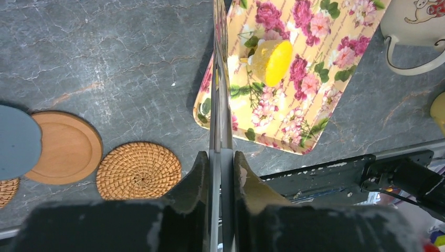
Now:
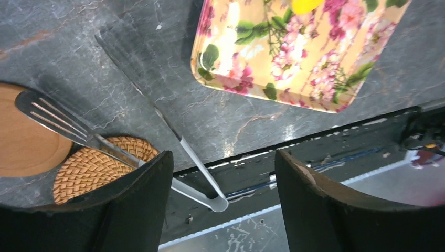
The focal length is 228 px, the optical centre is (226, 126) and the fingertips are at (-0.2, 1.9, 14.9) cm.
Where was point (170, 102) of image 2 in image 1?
[174, 137]
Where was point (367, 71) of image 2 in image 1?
[325, 124]
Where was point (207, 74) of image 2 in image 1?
[203, 119]
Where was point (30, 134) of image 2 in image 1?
[71, 151]
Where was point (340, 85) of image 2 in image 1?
[305, 133]
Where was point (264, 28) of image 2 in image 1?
[247, 89]
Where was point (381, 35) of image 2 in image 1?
[333, 99]
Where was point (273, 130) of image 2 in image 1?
[252, 165]
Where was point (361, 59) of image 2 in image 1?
[320, 115]
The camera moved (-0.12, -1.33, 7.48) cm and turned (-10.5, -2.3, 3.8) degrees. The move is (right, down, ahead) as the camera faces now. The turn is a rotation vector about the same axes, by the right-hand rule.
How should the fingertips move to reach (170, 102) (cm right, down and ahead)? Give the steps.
Same point in image 1: (174, 137)
Lens distortion: small
With the camera's turn undone = (174, 137) rotated by (10.5, 2.3, -3.8) degrees = (183, 98)
Disparity in x = 183 - 170 = 13 px
Pixels from centre = 183 - 226 = -43 px
Depth = (focal length · move right - pixels from centre · move ahead) / disparity = (228 · (-0.12) - (-43) · 7.48) / 13 = (-27.36 - (-321.64)) / 13 = 294.28 / 13 = 22.6 cm
Right of the camera = (x - centre x) · depth / focal length = (170 - 226) · 22.6 / 228 = -5.6 cm
Down from the camera = (y - centre y) · depth / focal length = (102 - 126) · 22.6 / 228 = -2.4 cm
From the fingertips = (right, down, depth) - fingertips = (-5.6, -2.4, 22.6) - (-0.2, 1.9, 14.9) = (-5.4, -4.3, 7.7) cm
If I closed now, would that point be between the fingertips? no
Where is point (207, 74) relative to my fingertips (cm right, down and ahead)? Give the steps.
Same point in image 1: (203, 119)
Lens distortion: small
With the camera's turn undone = (203, 119) rotated by (10.5, 2.3, -3.8) degrees = (210, 78)
Disparity in y = 78 - 74 = 4 px, too small to triangulate
Depth ≈ 21.7 cm
Right of the camera = (x - centre x) · depth / focal length = (207 - 226) · 21.7 / 228 = -1.8 cm
Down from the camera = (y - centre y) · depth / focal length = (74 - 126) · 21.7 / 228 = -4.9 cm
From the fingertips = (right, down, depth) - fingertips = (-1.8, -4.9, 21.7) - (-0.2, 1.9, 14.9) = (-1.6, -6.8, 6.8) cm
If I closed now, would that point be between the fingertips? no
